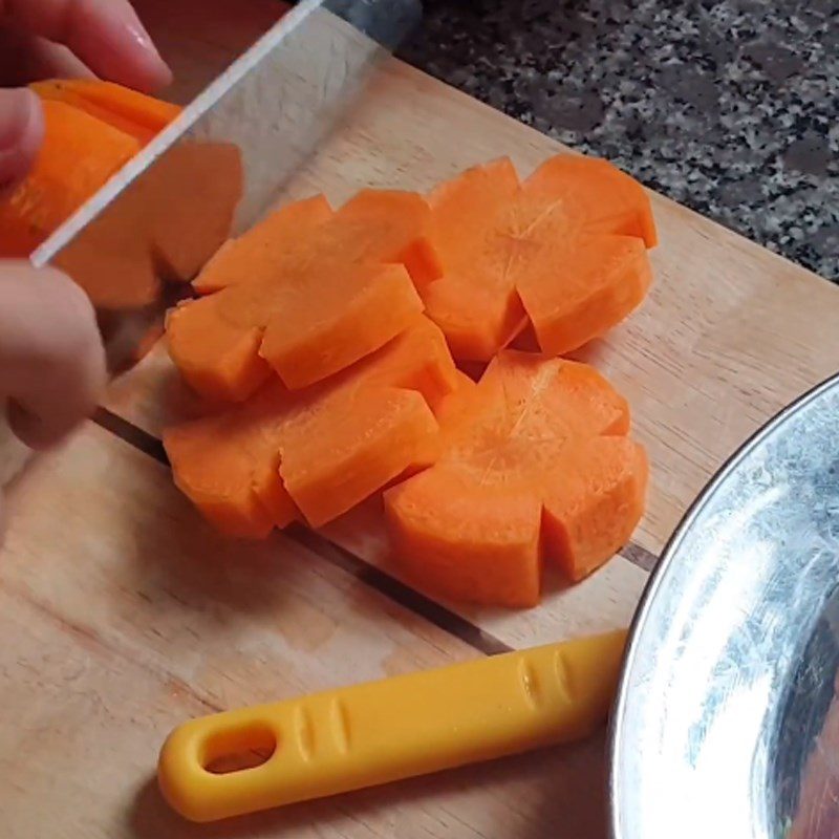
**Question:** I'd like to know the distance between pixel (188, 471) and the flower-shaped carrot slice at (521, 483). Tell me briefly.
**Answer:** Best guess: 2.4 inches.

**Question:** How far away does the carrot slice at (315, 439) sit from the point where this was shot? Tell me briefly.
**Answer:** 14.6 inches, roughly.

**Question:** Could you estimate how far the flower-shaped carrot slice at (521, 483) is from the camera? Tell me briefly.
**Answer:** 14.5 inches or so.

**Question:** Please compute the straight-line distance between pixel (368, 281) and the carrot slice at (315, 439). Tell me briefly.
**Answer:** Best guess: 1.2 inches.

